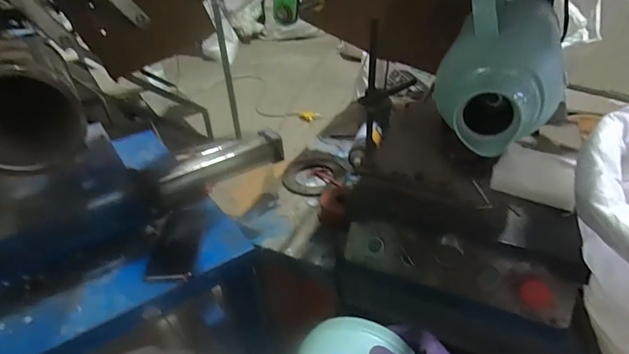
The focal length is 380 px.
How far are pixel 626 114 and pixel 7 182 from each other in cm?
89.0

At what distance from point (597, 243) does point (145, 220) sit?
0.68 meters

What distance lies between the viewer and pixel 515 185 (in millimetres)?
577

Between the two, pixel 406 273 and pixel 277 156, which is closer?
pixel 406 273

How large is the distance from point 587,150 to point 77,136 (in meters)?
0.66

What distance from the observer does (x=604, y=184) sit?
0.43m

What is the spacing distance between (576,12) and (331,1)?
84.4 cm

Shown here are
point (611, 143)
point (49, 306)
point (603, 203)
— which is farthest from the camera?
point (49, 306)

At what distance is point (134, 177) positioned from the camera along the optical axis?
2.308 feet

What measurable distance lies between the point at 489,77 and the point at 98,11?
1.990 ft

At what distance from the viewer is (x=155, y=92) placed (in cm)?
214.8

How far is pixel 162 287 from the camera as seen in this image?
1.927 feet

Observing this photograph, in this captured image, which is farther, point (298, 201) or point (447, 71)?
point (298, 201)

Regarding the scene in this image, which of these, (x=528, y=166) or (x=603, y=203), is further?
(x=528, y=166)

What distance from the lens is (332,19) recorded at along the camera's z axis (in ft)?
2.70

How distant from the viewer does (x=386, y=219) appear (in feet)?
2.10

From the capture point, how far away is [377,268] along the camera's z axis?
65.1 cm

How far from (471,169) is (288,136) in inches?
70.12

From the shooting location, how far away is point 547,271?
0.55 m

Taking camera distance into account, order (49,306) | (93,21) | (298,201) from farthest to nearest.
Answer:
(298,201) → (93,21) → (49,306)

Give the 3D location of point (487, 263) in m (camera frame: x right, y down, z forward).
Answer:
(0.255, 0.128, 0.566)

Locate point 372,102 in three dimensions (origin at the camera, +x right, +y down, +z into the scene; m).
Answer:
(0.091, -0.117, 0.601)

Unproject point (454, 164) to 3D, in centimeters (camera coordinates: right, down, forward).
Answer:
(24.1, -2.1, 66.0)
